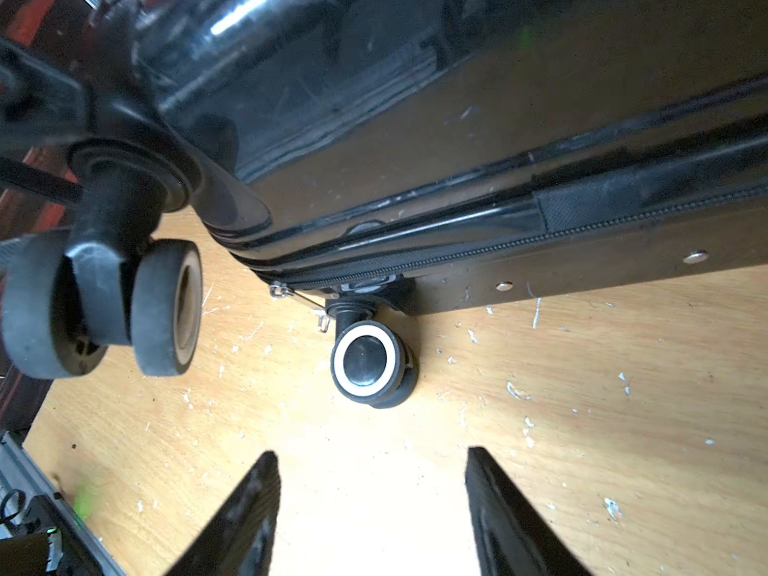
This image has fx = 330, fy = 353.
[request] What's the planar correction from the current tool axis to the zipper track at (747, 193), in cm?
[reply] The in-plane displacement from the gripper axis to the zipper track at (747, 193) amounts to 13.0 cm right and 6.2 cm up.
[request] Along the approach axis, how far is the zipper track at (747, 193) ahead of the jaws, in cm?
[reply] About 5.1 cm along the axis.
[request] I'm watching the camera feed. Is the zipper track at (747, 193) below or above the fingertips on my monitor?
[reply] In the frame, the zipper track at (747, 193) is above the fingertips.
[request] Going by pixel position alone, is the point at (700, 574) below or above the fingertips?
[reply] In the photo, the point at (700, 574) is below the fingertips.
